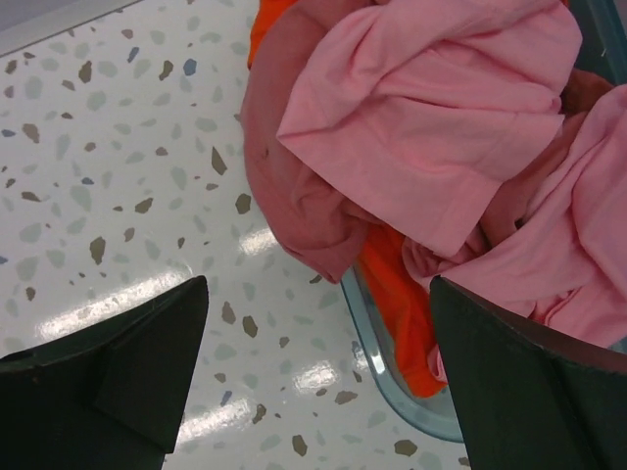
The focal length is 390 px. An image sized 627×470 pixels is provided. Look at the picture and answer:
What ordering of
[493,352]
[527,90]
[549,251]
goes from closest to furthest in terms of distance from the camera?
[493,352]
[527,90]
[549,251]

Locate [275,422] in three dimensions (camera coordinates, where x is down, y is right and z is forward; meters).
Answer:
(0.167, -0.042, 0.353)

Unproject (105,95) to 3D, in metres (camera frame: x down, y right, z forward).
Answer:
(-0.134, -0.199, 0.351)

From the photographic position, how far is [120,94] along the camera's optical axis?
0.351m

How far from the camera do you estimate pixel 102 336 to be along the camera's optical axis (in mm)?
88

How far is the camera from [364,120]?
0.260m

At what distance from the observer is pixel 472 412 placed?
0.108 meters

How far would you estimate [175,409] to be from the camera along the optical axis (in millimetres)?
117

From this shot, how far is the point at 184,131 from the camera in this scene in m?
0.352

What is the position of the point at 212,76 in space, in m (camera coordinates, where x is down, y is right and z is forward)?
(-0.151, -0.101, 0.352)

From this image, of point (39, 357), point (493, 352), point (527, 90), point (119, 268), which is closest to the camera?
point (39, 357)

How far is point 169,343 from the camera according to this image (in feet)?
0.366

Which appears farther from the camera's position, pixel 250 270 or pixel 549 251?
pixel 250 270

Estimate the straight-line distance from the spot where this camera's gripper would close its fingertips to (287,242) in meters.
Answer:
0.136

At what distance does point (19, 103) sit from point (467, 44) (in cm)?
38.4

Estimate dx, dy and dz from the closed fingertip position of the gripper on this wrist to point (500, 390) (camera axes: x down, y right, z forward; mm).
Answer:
(18, 44, -58)

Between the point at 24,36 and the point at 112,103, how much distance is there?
3.96 inches

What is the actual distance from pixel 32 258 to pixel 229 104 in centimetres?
22.9

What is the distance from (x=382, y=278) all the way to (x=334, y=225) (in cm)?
5.8

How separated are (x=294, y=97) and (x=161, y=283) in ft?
0.705

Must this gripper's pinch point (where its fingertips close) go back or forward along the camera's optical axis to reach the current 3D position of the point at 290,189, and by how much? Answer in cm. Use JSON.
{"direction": "forward", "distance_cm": 13.0}

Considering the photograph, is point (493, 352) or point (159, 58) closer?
point (493, 352)

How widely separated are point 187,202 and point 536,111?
28.3 centimetres

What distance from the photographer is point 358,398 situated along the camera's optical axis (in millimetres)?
354

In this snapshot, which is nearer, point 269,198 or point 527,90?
point 527,90

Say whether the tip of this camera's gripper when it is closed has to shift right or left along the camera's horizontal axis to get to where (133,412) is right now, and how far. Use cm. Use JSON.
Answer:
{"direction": "left", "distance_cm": 4.3}

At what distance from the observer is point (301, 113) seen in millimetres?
239
